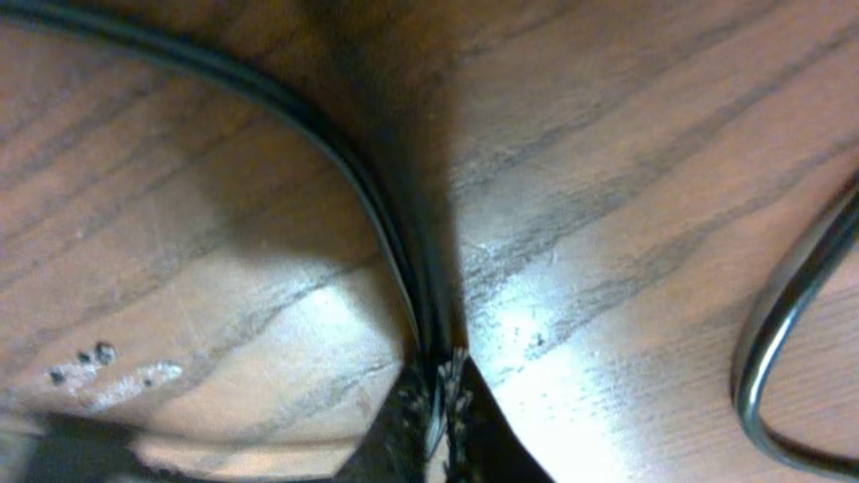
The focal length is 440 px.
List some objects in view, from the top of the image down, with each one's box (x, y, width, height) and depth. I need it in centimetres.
- black cable: [0, 0, 451, 449], 7.7 cm
- black cable: [731, 176, 128, 306], 8.5 cm

